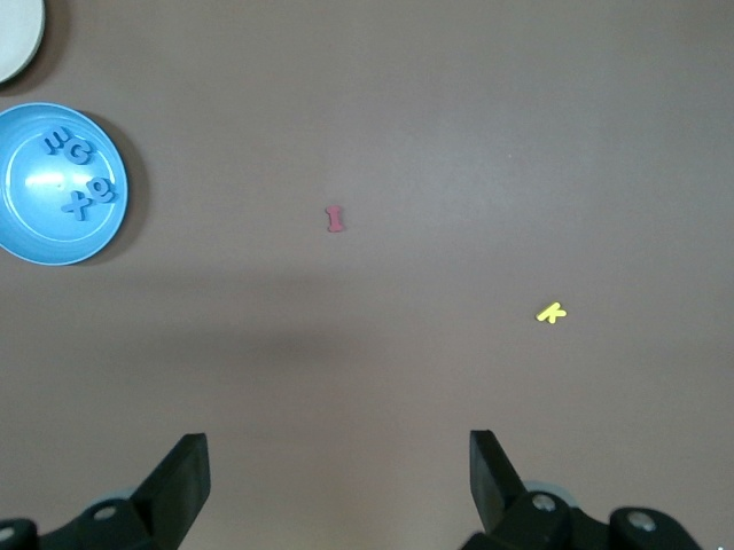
### Is the camera more than 10 inches away from point (701, 311)? Answer yes or no.
Yes.

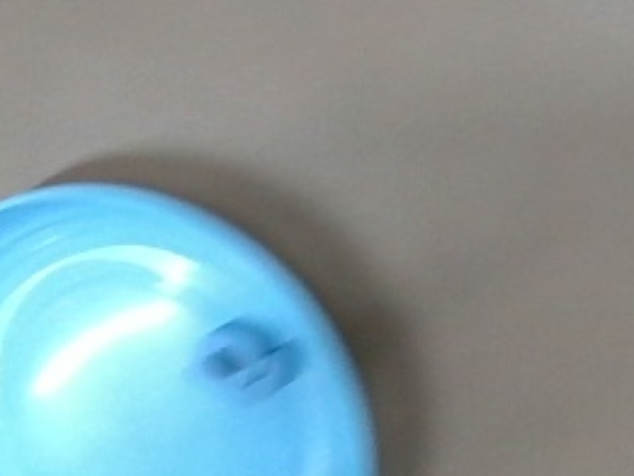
### Is the camera more than 29 inches away from point (579, 341)? Answer yes or no.
No.

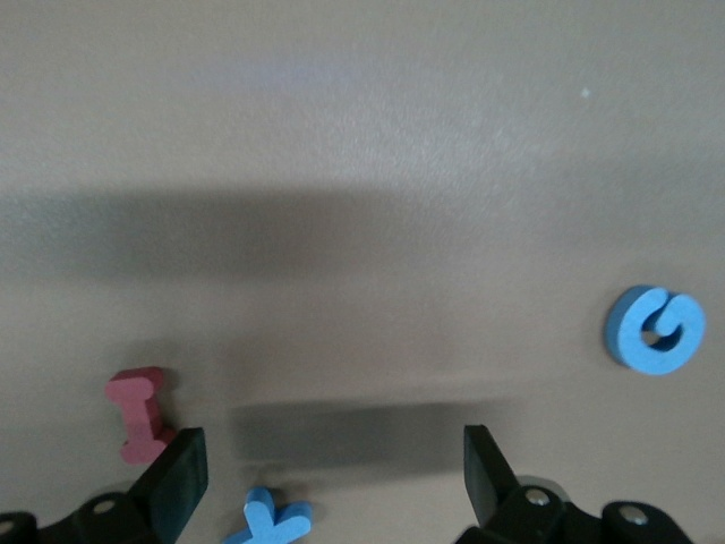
### Is the camera more than 3 inches away from point (704, 336)? Answer yes or no.
Yes.

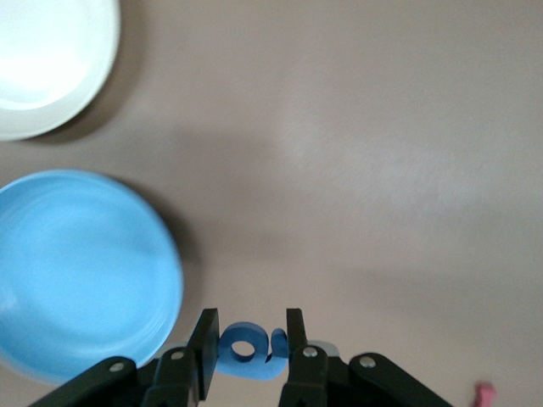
### Is the camera more than 20 inches away from point (369, 30)? Answer yes or no.
No.

